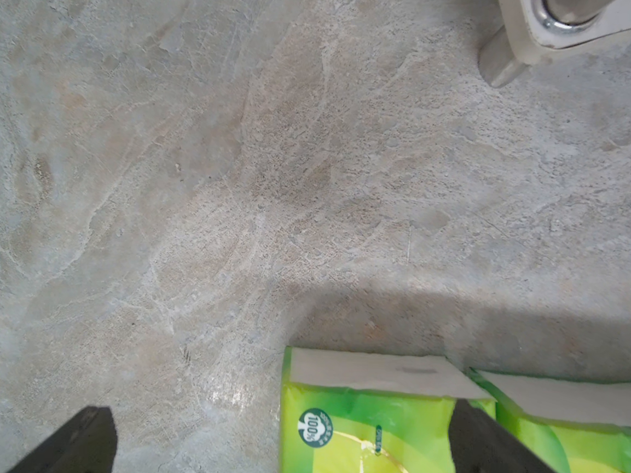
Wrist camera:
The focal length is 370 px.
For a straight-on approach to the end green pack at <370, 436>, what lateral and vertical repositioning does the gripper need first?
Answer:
right by 3.8 centimeters; down by 6.9 centimeters
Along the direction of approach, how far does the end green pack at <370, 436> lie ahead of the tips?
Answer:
~4.0 centimeters
